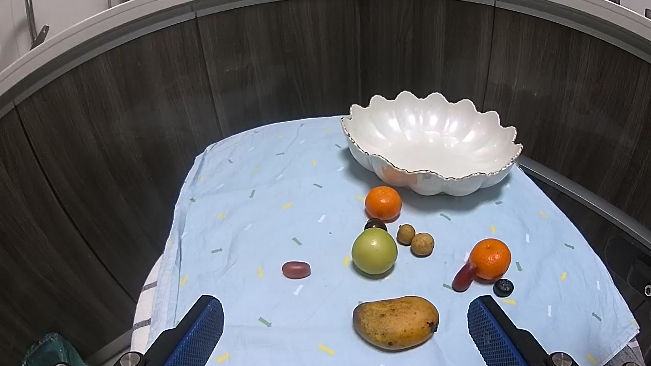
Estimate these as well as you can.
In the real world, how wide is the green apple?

4.7 cm.

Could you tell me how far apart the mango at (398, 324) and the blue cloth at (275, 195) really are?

26.4 cm.

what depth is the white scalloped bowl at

50.9 cm.

